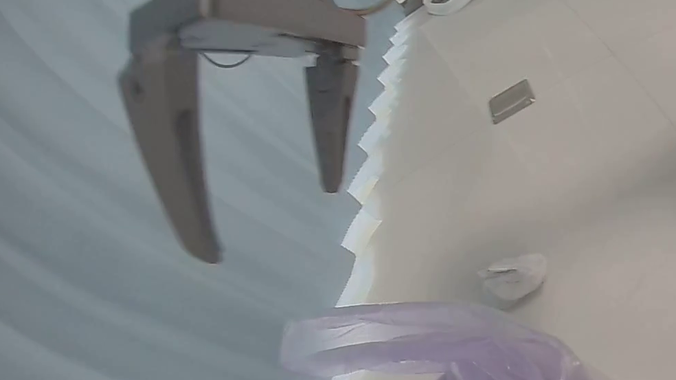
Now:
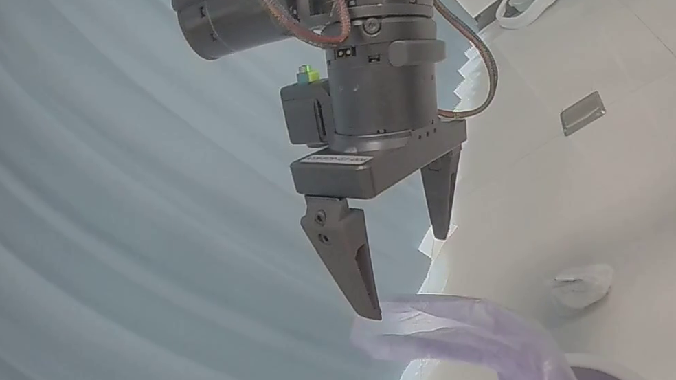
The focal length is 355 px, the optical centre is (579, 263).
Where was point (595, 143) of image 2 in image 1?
[525, 132]
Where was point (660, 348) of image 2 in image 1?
[598, 336]
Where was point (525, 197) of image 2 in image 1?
[453, 188]
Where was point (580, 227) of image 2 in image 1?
[511, 218]
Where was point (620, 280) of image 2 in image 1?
[554, 269]
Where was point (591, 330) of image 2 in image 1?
[527, 322]
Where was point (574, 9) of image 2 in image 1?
out of view
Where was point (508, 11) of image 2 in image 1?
out of view
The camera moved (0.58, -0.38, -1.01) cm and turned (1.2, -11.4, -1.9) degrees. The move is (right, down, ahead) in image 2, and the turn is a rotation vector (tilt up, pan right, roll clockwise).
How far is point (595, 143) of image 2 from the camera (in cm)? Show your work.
In image 1: (525, 132)
Lens distortion: small
With the camera's turn undone = (525, 132) rotated by (-1.2, 11.4, 1.9) degrees = (600, 141)
Disparity in x = 600 − 595 = 5 px, too small to triangulate
Depth by eye ≈ 77.7 cm
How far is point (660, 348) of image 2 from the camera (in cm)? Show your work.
In image 1: (598, 336)
Lens distortion: small
With the camera's turn undone = (598, 336) rotated by (-1.2, 11.4, 1.9) degrees = (668, 348)
Disparity in x = 668 − 660 = 8 px, too small to triangulate
Depth by eye ≈ 49.8 cm
